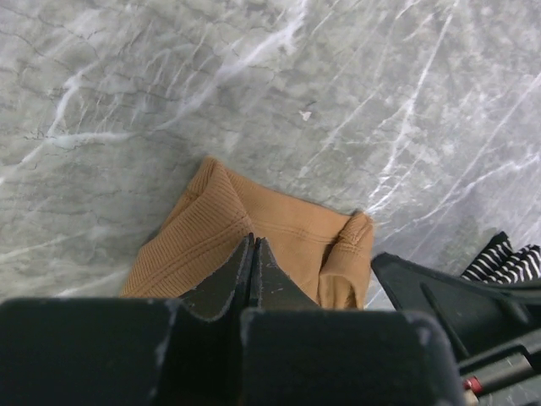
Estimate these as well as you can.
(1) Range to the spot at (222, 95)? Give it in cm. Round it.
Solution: Around 15cm.
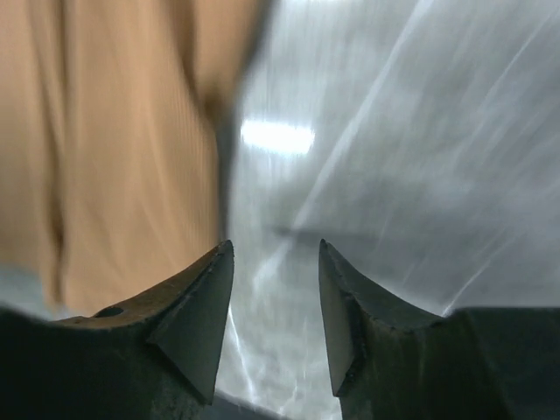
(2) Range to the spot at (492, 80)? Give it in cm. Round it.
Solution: Around 11cm.
